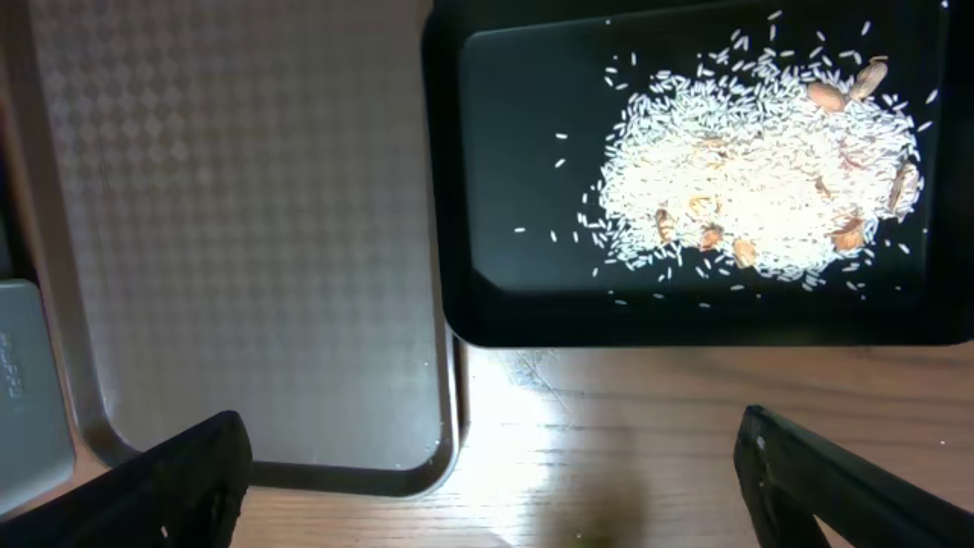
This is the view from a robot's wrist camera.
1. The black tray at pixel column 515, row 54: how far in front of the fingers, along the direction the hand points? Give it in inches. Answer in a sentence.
Counting only the direction the gripper points, the black tray at pixel column 515, row 54 is ahead of the jaw tips by 9.2 in.
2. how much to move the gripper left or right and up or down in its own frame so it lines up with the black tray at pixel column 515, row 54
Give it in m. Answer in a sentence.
The alignment correction needed for the black tray at pixel column 515, row 54 in the end effector's frame is 0.017 m to the right and 0.068 m up.
